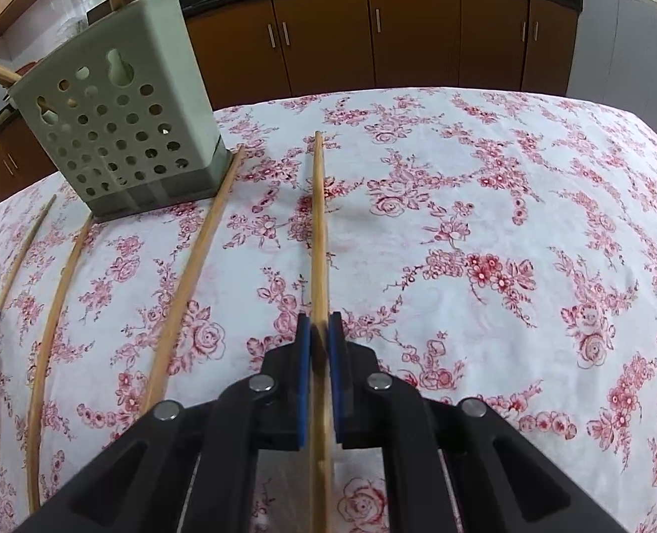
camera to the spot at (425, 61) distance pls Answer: 109.3 centimetres
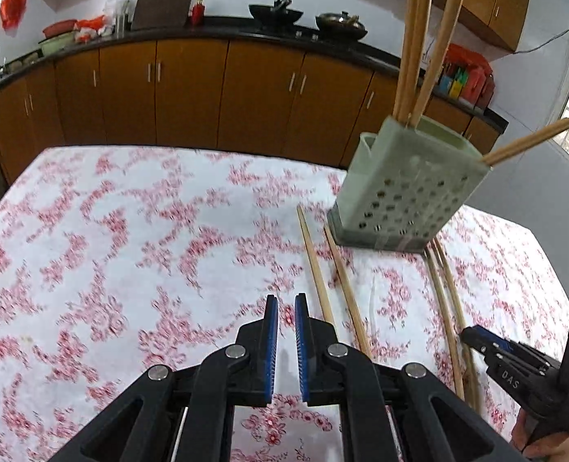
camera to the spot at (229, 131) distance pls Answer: 132.7 centimetres
